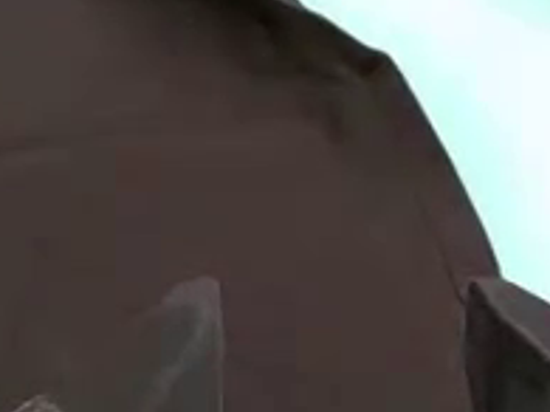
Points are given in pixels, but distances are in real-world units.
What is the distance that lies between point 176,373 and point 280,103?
198 mm

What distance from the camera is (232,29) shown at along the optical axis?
0.283 meters

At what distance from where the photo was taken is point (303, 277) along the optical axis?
24.4cm

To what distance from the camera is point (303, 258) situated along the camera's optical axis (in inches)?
9.75

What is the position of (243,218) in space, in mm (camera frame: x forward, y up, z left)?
(252, -3, 9)

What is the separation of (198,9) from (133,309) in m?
0.102

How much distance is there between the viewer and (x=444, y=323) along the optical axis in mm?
242

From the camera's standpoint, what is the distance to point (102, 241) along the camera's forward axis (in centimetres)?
24.3

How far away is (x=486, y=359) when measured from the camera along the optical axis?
9.9 cm

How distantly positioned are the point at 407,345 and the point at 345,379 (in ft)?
0.064

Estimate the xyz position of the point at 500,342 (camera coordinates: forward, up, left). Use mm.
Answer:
(94, -14, -23)

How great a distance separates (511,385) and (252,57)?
0.201 metres

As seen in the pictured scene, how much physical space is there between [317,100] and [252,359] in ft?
0.279

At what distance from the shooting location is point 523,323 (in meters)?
0.092

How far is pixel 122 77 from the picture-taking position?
0.270 m

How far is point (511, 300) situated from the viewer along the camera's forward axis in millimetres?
99

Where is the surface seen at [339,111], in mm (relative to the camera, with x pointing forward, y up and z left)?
(274, 28, -19)
